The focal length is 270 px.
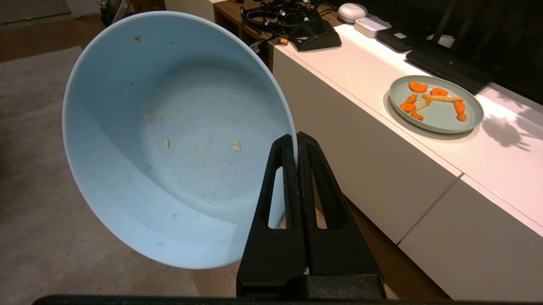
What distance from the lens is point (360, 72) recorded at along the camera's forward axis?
2.329 ft

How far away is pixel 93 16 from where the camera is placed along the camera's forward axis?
71.75 inches

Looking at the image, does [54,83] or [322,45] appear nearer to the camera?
[322,45]

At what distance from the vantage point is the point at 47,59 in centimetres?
144.3

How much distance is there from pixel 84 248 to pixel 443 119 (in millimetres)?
1004

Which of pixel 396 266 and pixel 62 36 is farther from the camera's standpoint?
pixel 62 36

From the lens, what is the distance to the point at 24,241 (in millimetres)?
790

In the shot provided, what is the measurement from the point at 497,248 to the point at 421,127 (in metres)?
0.26

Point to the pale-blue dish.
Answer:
(169,139)

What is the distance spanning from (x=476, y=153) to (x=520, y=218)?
141 millimetres

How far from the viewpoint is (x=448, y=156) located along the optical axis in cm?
52.6

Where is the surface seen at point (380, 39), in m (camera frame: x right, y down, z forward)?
(0.334, -0.350, 0.830)

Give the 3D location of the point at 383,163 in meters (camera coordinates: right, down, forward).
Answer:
(0.260, 0.025, 0.630)

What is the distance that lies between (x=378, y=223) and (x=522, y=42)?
0.57 metres

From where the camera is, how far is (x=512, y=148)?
54.8 centimetres

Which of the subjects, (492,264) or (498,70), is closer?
(492,264)

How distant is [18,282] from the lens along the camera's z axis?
71.8 centimetres

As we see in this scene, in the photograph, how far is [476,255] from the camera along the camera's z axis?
53.4 centimetres
